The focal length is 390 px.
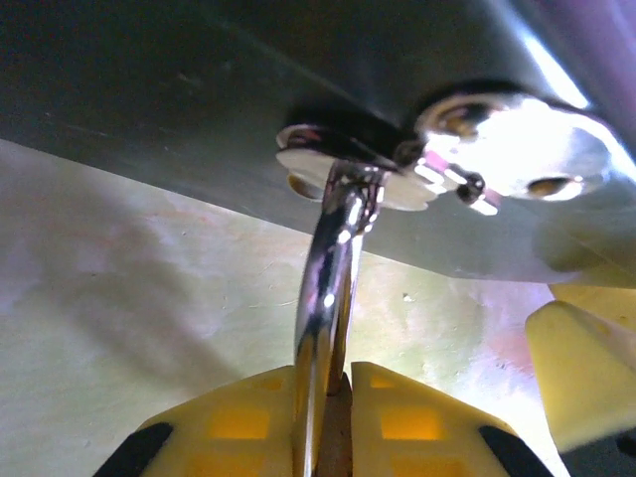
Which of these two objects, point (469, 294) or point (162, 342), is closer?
point (162, 342)

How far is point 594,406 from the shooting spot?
10.5 cm

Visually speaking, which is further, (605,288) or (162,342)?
(605,288)

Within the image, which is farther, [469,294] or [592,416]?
[469,294]

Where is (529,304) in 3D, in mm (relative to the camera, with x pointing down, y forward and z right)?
(35, 206, 112)

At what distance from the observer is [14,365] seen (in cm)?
7.4

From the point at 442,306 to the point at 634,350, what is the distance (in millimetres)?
63

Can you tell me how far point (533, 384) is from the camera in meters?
0.21

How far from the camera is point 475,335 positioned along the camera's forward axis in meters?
0.17

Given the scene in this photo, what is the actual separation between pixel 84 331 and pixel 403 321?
102mm

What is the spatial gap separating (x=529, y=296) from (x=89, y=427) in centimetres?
20.4

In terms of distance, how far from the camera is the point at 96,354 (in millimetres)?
82

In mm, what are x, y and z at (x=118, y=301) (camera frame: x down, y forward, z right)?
(14, 85, -44)

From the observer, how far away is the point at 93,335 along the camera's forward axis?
0.08m

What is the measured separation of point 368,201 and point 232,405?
4.4 centimetres

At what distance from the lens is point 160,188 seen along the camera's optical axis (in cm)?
9.1

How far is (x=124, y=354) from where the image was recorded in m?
0.09

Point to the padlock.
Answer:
(333, 288)
